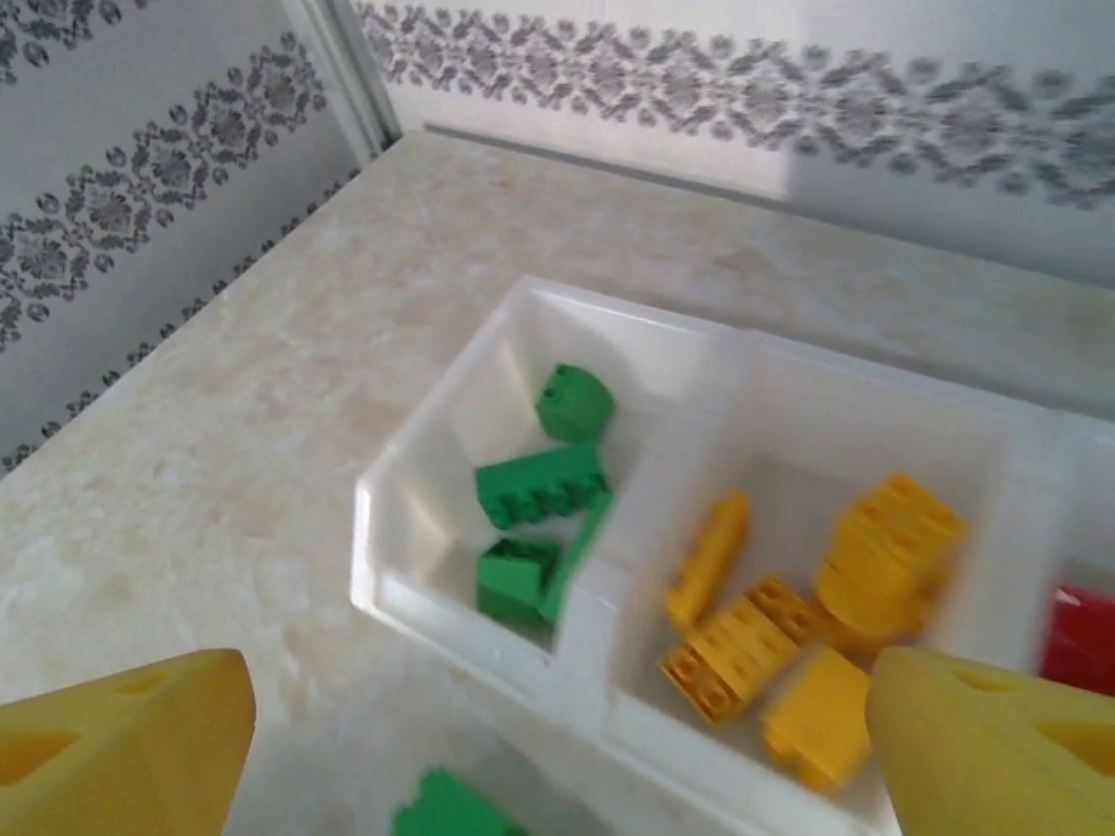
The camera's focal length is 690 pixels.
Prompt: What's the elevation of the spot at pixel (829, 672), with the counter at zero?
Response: 1.4 in

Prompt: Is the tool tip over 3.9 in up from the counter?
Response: yes

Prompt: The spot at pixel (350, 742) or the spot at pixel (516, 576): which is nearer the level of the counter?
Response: the spot at pixel (350, 742)

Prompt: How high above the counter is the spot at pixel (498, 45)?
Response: 3.2 in

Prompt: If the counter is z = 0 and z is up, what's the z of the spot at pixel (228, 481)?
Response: 0.0 in

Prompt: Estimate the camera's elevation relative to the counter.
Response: 12.3 in

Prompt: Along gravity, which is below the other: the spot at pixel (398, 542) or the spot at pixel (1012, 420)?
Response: the spot at pixel (398, 542)

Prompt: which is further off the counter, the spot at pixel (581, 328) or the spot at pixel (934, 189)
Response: the spot at pixel (581, 328)

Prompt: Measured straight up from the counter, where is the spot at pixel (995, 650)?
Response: 3.1 in

